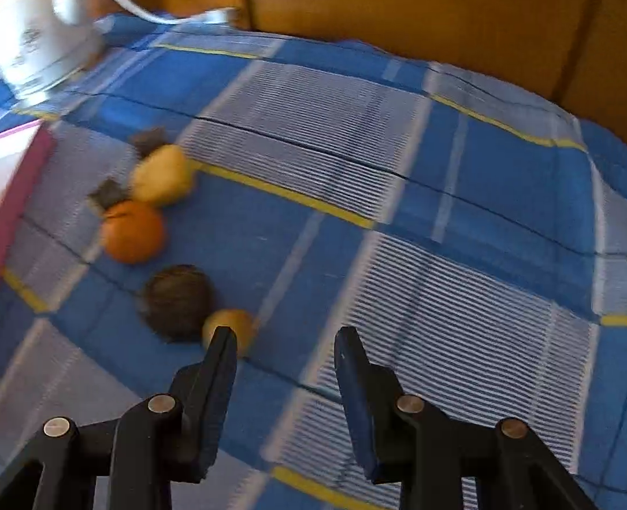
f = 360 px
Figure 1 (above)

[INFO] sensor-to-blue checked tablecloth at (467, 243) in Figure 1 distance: 22 centimetres
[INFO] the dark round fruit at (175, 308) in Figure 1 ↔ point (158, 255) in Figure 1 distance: 6 centimetres
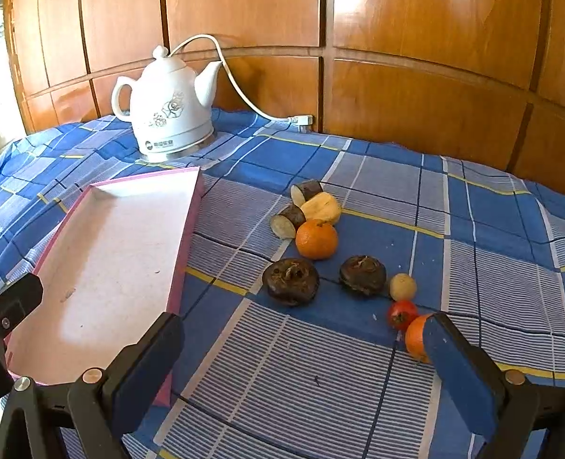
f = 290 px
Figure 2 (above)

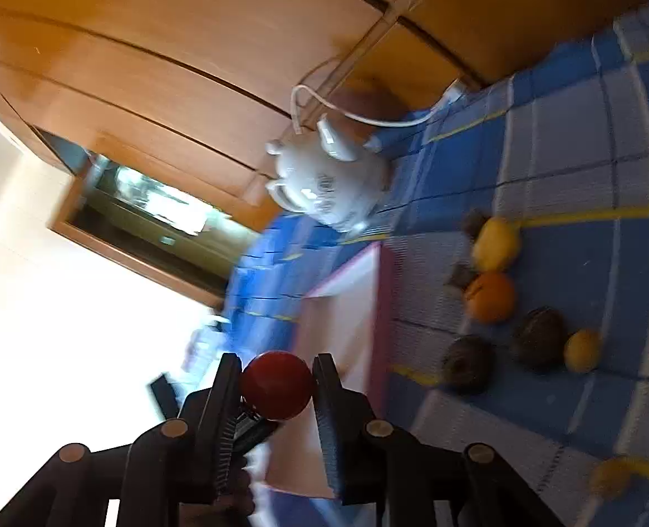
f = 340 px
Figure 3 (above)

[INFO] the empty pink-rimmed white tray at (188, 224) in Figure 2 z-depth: 30 centimetres
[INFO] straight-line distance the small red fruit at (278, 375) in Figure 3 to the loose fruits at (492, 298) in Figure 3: 20 centimetres
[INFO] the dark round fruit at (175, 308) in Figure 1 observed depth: 18 centimetres
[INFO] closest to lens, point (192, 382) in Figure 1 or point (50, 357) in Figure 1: point (192, 382) in Figure 1
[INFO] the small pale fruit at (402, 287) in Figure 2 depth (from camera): 24 centimetres
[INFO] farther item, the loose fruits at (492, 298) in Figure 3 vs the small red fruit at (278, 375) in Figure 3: the loose fruits
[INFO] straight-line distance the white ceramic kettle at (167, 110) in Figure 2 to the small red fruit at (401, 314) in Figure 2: 44 centimetres
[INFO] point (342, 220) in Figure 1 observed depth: 23 centimetres
